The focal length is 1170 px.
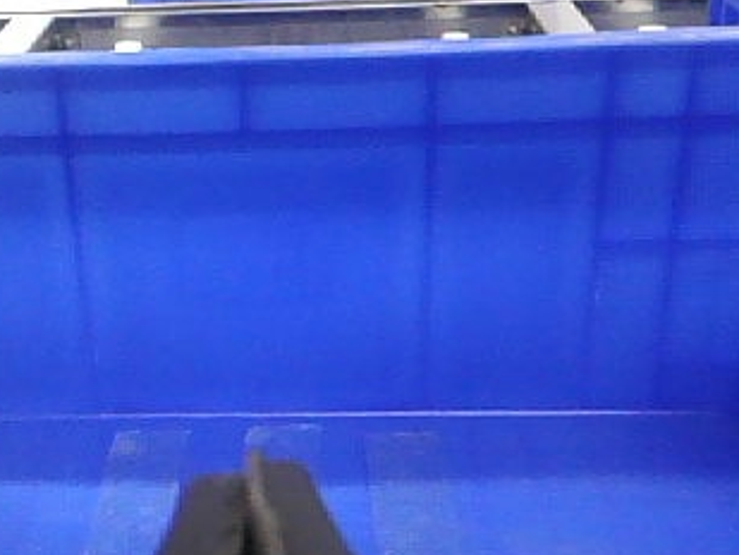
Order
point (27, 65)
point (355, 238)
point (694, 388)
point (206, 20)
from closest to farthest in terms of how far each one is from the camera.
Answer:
point (27, 65) → point (355, 238) → point (694, 388) → point (206, 20)

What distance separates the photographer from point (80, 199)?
0.45 metres

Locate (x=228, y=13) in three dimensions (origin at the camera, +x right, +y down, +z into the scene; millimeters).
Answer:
(-132, -250, 1098)

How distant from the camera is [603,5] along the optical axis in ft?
3.70

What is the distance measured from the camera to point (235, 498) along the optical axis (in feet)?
0.34

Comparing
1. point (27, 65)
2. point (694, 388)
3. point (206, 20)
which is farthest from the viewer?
point (206, 20)

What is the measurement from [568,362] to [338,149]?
0.13 metres

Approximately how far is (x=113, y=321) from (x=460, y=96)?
16.6 centimetres

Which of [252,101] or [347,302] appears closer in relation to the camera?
[252,101]

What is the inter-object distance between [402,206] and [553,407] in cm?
11.2

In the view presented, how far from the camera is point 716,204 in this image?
0.47 meters

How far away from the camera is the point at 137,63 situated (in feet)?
1.41

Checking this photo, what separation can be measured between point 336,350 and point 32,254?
0.13m

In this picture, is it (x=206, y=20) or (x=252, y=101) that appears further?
(x=206, y=20)

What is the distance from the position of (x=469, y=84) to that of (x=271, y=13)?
0.70 metres

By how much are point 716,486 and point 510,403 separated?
83mm

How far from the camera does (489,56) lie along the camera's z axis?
43.7cm

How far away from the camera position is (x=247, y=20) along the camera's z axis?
1102mm

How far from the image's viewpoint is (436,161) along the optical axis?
0.45 metres

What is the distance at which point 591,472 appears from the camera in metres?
0.47

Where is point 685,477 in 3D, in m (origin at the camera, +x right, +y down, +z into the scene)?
(0.119, 0.076, 0.475)

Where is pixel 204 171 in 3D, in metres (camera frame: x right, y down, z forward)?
(-0.063, -0.041, 0.448)

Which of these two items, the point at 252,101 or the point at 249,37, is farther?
the point at 249,37
